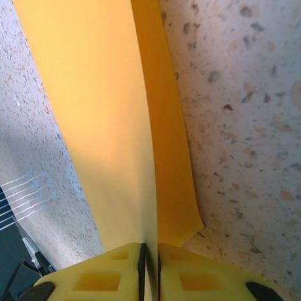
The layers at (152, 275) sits 11 mm from the gripper's fingertips.
